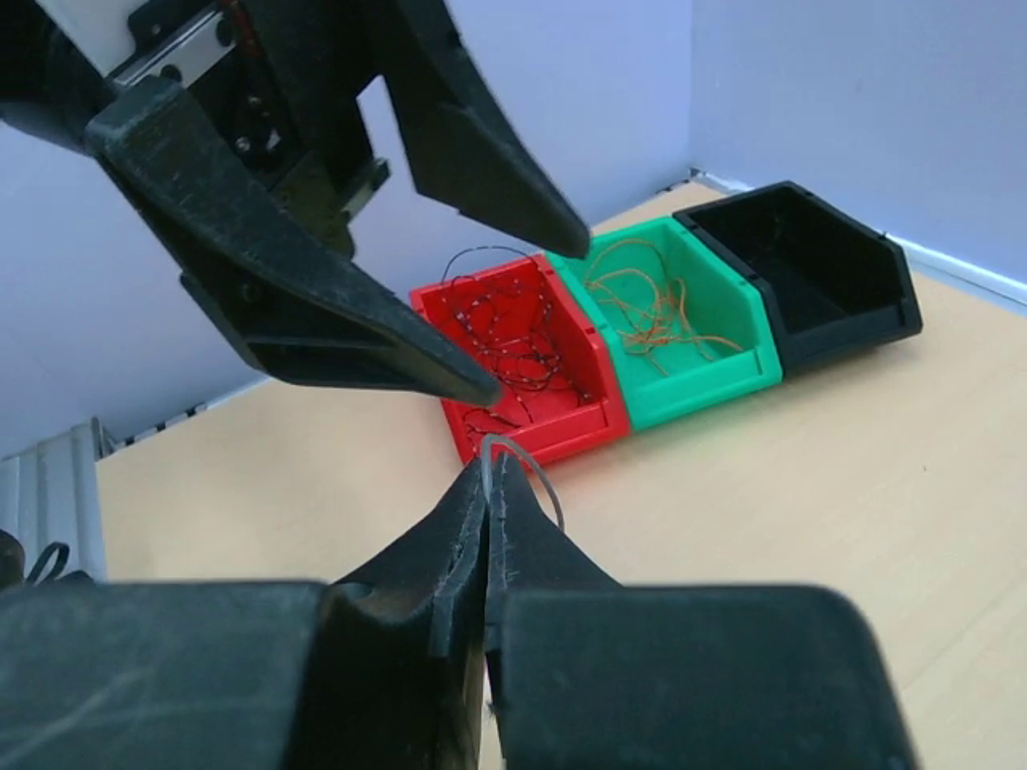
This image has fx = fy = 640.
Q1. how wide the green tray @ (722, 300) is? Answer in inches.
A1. 4.7 inches.

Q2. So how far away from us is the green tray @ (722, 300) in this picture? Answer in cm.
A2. 49.2 centimeters.

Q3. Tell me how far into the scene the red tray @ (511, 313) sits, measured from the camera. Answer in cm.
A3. 55.4 centimeters.

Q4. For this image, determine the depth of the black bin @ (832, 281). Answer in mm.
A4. 543 millimeters.

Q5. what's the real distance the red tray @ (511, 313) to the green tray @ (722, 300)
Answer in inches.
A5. 6.9 inches.

